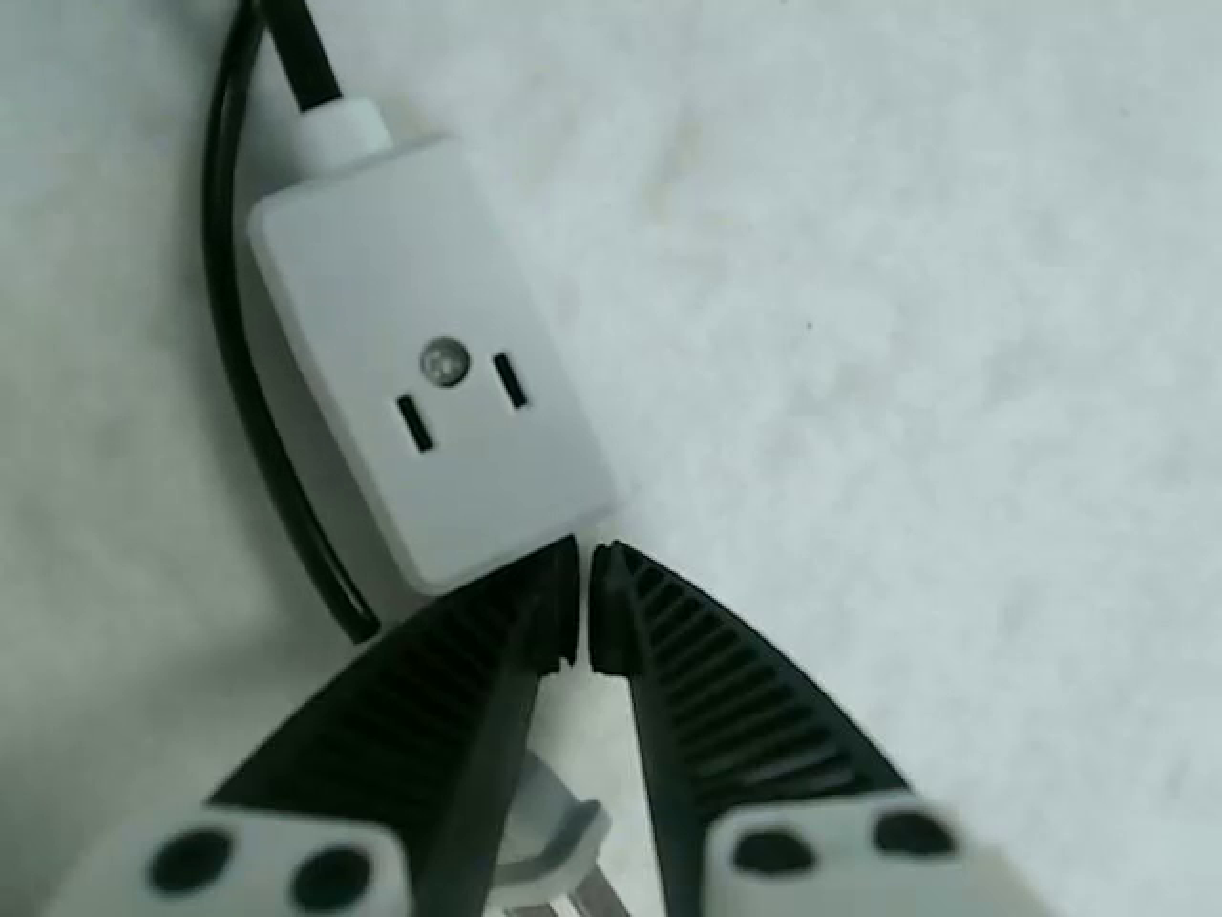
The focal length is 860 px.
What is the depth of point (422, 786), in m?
0.081
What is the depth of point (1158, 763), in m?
0.146
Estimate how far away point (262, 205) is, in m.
0.105
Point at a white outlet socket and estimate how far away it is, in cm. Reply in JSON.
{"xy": [430, 363], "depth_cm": 10.9}
